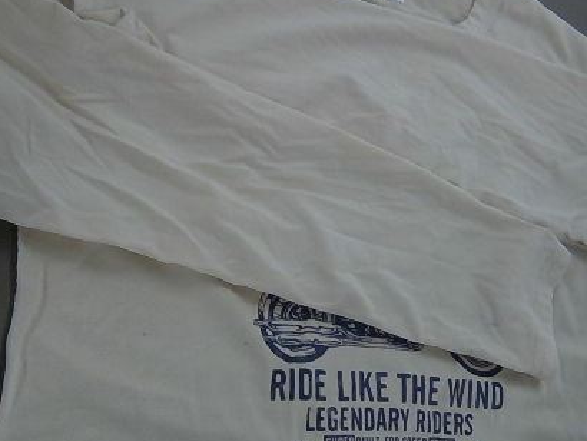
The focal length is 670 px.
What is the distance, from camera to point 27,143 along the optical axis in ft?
1.124

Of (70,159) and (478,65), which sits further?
(478,65)

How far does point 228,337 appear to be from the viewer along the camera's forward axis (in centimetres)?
36.2

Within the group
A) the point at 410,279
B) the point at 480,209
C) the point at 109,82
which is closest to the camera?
the point at 109,82

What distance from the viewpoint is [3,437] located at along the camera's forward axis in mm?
310

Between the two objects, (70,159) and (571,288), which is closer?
(70,159)

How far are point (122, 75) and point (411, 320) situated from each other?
0.222 meters

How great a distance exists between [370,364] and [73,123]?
0.216 meters

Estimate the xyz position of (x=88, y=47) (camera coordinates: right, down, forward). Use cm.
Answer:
(-11.4, -9.6, 36.9)

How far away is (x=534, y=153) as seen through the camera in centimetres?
48.3

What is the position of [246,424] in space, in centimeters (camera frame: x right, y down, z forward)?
(-2.5, 10.8, 35.4)

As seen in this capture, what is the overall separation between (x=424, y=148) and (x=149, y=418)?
0.243 metres

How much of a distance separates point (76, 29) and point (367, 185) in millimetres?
193

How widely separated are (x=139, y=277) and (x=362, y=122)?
176mm

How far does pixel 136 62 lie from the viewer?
0.379m

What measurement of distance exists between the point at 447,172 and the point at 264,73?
5.49 inches

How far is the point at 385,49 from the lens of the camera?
17.91 inches

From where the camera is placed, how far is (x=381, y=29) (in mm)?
455

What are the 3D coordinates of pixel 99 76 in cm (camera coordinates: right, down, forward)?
(-10.7, -8.0, 36.8)

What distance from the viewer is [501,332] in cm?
42.6

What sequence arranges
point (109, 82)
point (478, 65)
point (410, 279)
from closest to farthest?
point (109, 82) → point (410, 279) → point (478, 65)

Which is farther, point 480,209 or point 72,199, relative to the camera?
point 480,209

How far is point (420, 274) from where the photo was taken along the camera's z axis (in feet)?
1.368
